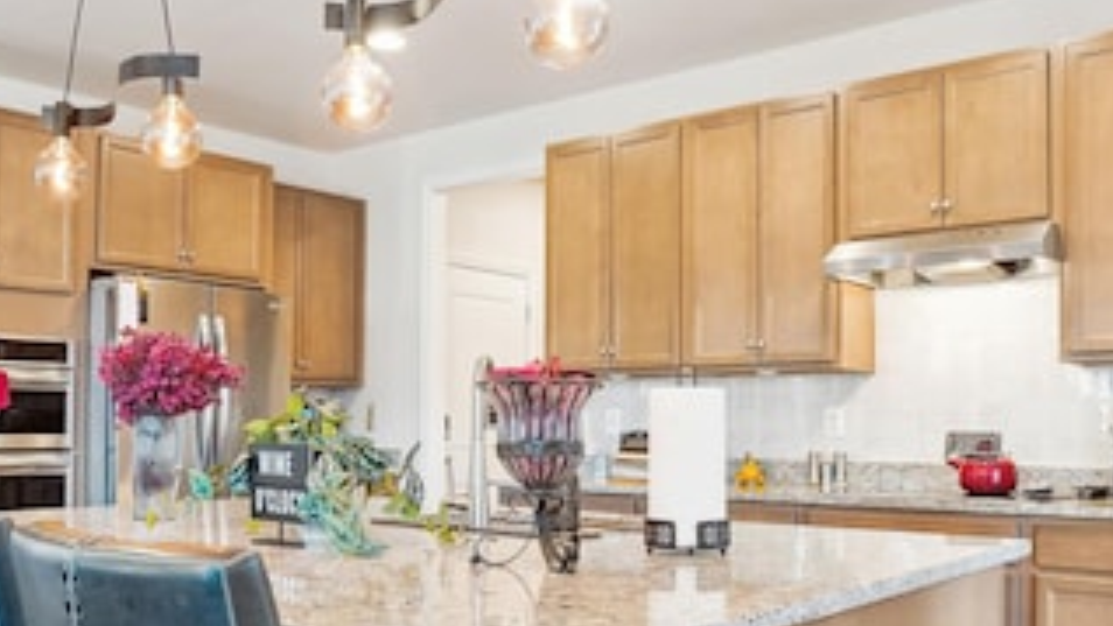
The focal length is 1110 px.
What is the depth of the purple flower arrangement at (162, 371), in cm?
244.9
